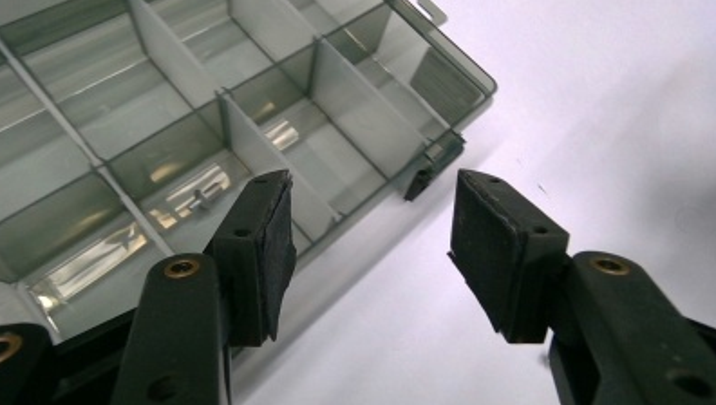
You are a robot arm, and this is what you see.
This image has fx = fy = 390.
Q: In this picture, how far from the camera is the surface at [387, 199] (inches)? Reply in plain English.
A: Maybe 7.4 inches.
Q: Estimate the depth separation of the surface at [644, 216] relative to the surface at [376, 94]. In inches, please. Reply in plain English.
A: The surface at [644, 216] sits 2.4 inches further back.
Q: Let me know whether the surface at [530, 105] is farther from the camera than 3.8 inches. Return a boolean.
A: true
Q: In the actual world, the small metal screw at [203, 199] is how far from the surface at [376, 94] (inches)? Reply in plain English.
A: Close to 3.3 inches.
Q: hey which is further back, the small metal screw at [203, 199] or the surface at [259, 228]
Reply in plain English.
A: The small metal screw at [203, 199] is the more distant one.
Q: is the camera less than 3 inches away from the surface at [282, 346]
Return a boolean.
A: false
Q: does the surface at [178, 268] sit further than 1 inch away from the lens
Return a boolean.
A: true
